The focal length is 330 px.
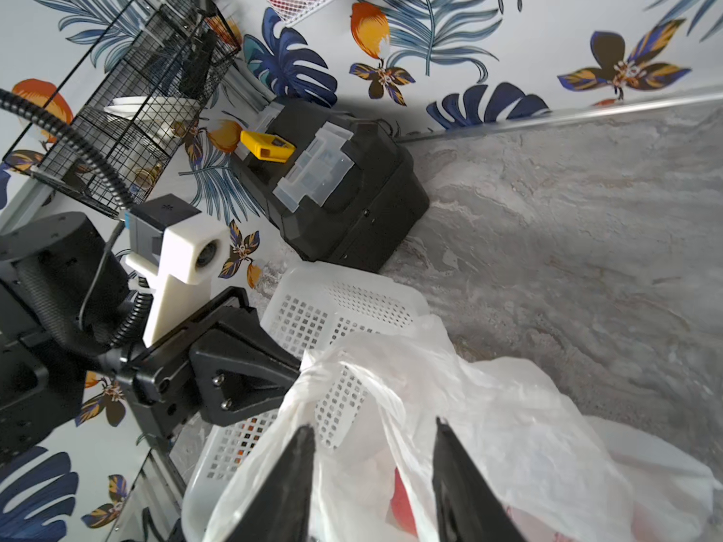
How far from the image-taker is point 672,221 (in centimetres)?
32.7

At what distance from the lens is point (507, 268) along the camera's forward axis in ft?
1.367

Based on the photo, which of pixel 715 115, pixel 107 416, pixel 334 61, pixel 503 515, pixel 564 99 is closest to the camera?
pixel 503 515

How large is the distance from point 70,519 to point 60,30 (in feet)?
2.652

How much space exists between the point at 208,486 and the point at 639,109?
73.0cm

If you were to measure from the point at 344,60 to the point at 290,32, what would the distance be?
0.105 m

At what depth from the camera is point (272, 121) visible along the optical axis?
63.8 centimetres

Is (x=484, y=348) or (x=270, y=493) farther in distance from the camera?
(x=484, y=348)

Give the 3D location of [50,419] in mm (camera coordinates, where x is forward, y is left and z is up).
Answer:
(243, 220, -97)

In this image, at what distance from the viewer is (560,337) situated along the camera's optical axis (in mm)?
347

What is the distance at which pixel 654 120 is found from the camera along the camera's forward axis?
38.1 cm

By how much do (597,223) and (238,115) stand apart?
29.72 inches

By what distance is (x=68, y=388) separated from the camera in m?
0.249

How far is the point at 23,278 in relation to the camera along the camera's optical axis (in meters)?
0.214

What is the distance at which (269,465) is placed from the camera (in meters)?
0.163

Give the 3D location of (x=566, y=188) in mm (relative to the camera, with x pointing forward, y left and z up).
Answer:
(414, -272, 103)

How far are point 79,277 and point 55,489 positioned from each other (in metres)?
0.639

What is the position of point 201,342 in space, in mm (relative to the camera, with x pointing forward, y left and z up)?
(215, 102, -43)

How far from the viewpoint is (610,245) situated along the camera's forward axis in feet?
1.162

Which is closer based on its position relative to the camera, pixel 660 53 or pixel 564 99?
pixel 660 53

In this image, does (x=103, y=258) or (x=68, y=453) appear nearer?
(x=103, y=258)

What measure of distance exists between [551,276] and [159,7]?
79.3 centimetres

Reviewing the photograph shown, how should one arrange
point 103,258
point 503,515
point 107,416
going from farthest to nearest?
point 107,416, point 103,258, point 503,515
